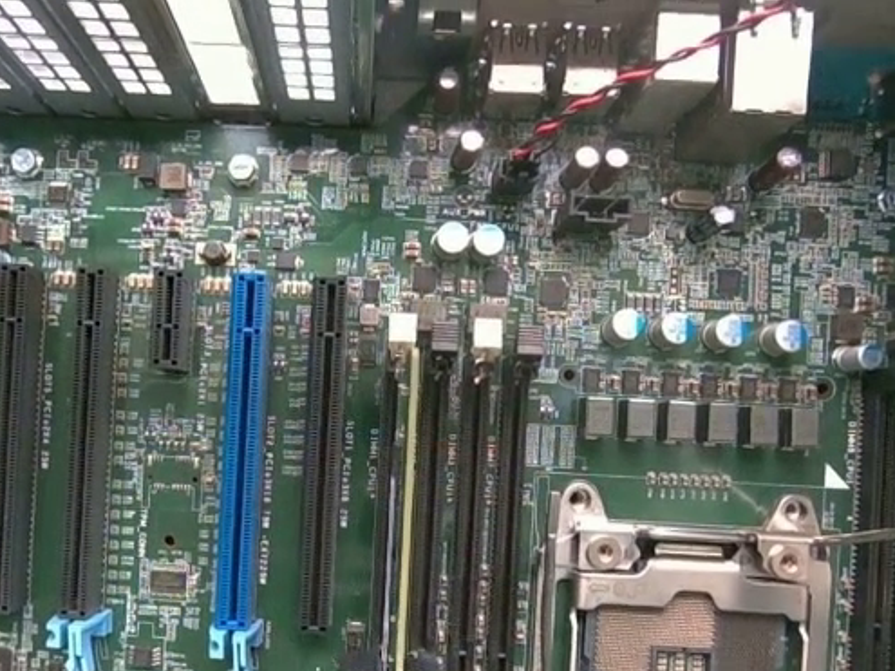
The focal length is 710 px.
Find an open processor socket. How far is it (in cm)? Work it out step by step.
Location: (678, 661)
Edges: (545, 639), (827, 655)
Size in the image = √((827 - 545)² + (655 - 639)²) = 282 px
Actual size ≈ 7.3 cm
Depth = focal length × actual size / size in the image = 710 × 7.3 / 282 = 18.4 cm
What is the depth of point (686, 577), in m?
0.180
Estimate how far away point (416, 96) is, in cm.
18.8
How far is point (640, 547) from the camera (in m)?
0.183
